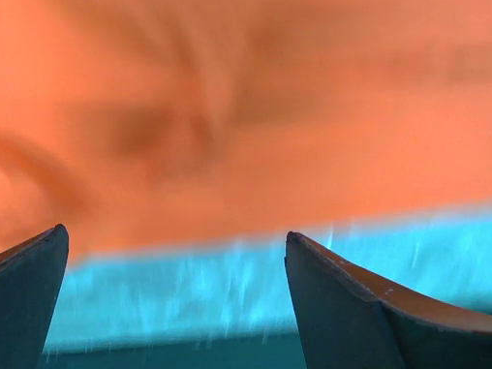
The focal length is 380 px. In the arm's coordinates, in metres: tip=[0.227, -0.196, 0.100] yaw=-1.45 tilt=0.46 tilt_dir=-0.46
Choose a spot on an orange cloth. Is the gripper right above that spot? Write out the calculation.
Orange cloth: pixel (138, 103)
Going straight down, the gripper lands at: (142, 152)
Error right in the picture ≈ 0.000 m
Error up in the picture ≈ 0.029 m
Picture right, in the arm's axes = (cos(yaw), sin(yaw)) = (cos(-1.45), sin(-1.45)) = (0.121, -0.993)
Picture up, in the arm's axes = (-sin(yaw), cos(yaw)) = (0.993, 0.121)
Move = error right * picture right + error up * picture up = 0.000 * (0.121, -0.993) + 0.029 * (0.993, 0.121) = (0.029, 0.004) m
New position = tip + move = (0.227, -0.196) + (0.029, 0.004) = (0.256, -0.192) m
Distance to move = sqrt(0.029^2 + 0.004^2) = 0.029 m
Lined up (within 0.02 m)? 0.029 >= 0.02, so no
